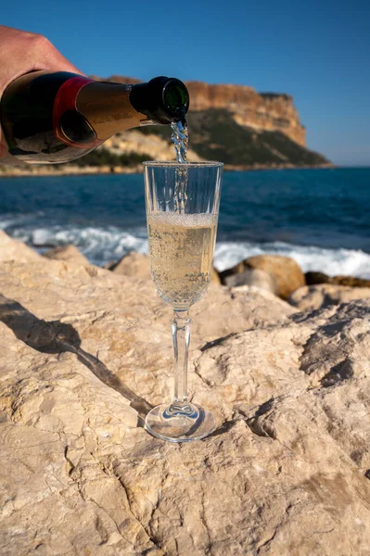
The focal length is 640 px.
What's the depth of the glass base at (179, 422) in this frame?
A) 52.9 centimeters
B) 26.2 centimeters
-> A
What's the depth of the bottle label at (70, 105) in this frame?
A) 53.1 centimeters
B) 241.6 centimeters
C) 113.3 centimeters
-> A
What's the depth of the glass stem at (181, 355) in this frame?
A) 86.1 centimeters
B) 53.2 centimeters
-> B
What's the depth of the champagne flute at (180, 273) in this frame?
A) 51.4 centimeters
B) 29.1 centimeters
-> A
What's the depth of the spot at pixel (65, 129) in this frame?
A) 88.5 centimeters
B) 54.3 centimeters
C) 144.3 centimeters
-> B
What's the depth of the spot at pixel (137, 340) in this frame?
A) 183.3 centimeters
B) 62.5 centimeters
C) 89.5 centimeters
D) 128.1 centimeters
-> B
